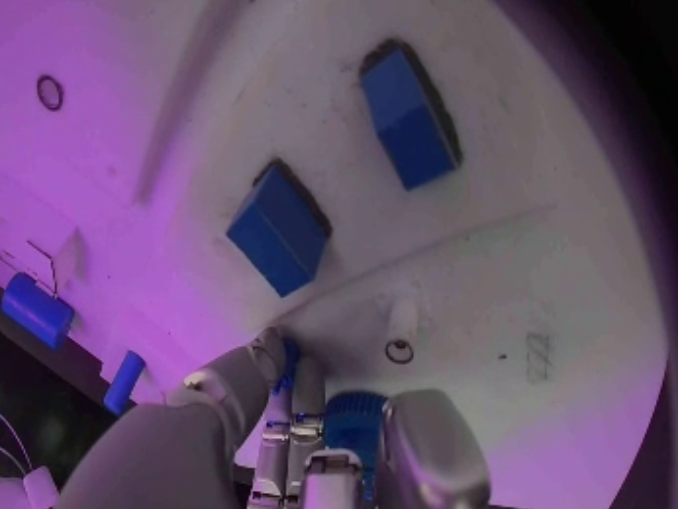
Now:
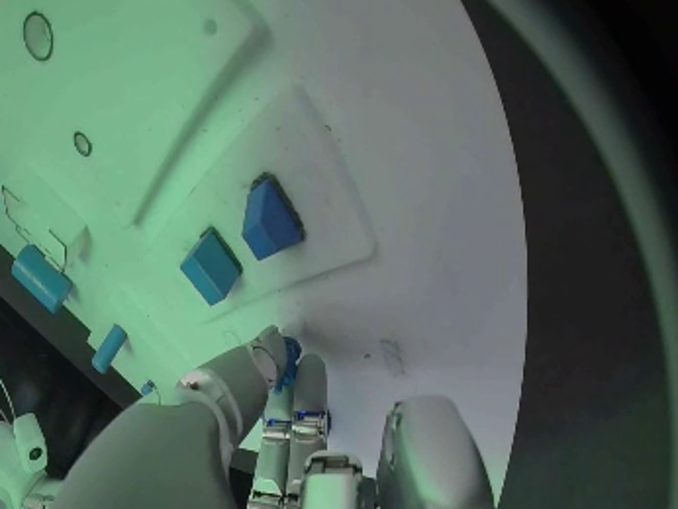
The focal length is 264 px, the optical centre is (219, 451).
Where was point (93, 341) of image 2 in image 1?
[106, 374]
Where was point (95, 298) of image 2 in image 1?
[101, 322]
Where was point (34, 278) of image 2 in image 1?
[28, 311]
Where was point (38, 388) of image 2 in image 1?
[62, 424]
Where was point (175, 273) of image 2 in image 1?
[209, 258]
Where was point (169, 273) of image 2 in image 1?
[199, 261]
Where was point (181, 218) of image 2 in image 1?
[216, 159]
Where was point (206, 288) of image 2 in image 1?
[281, 266]
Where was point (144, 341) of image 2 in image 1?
[166, 367]
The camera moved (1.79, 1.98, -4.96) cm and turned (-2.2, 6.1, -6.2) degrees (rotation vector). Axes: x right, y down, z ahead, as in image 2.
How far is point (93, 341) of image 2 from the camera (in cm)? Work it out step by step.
In image 1: (106, 374)
Lens distortion: too large to triangulate
Depth ≈ 29.7 cm
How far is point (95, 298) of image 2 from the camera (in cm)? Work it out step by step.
In image 1: (101, 322)
Lens distortion: too large to triangulate
Depth ≈ 22.5 cm
